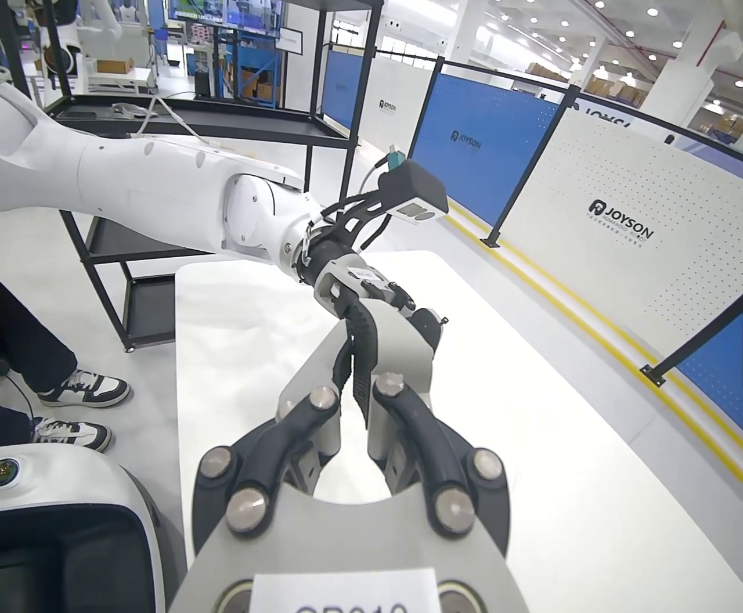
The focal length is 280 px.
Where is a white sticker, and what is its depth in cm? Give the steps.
Pixel: (385, 590)
Endpoints: (252, 590), (437, 590)
Span in the image = 437 − 252 = 185 px
Physical span ≈ 3.5 cm
Depth = focal length × physical span ÷ span in the image = 280 × 3.5 ÷ 185 = 5.3 cm
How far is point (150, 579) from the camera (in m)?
0.397
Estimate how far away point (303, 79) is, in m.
3.299
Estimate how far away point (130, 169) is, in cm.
26.0
